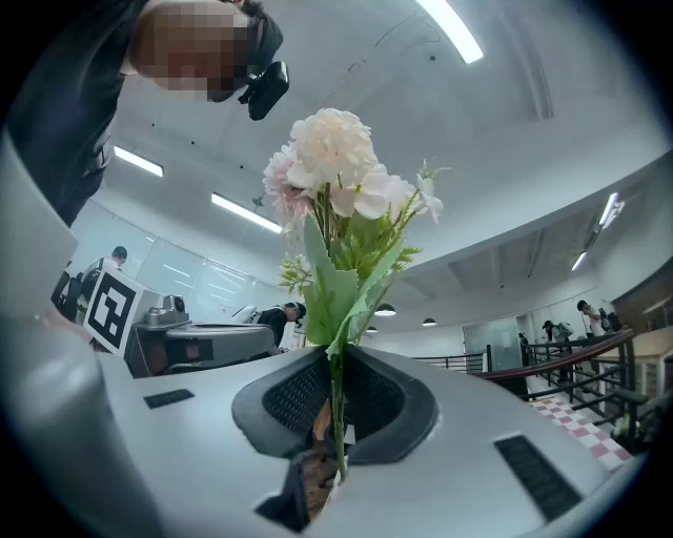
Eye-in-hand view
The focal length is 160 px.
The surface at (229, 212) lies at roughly 112.3 in from the camera.
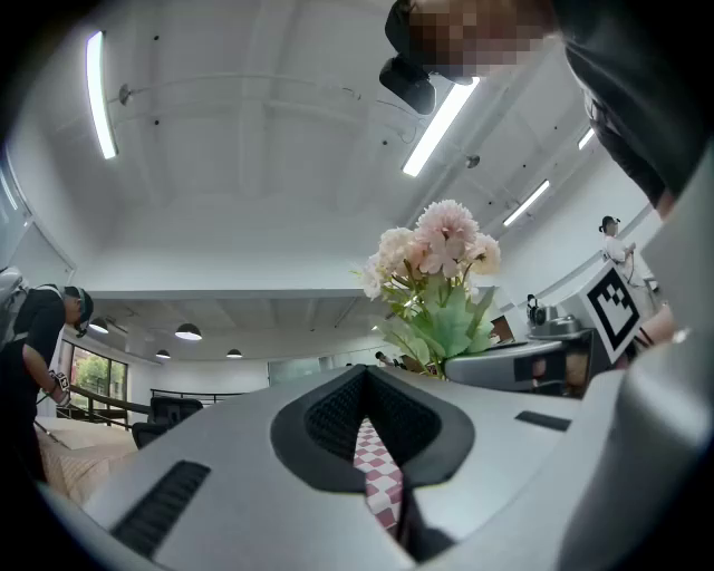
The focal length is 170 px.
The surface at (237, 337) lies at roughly 181.7 in from the camera.
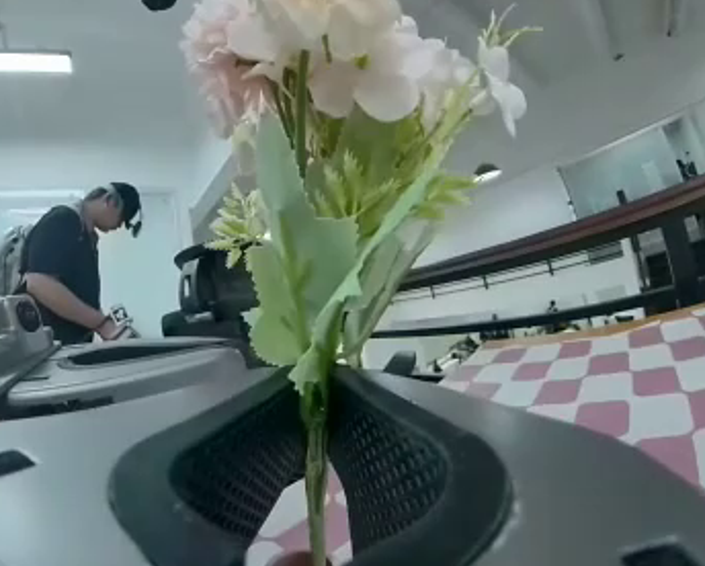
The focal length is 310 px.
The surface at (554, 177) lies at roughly 170.5 in from the camera.
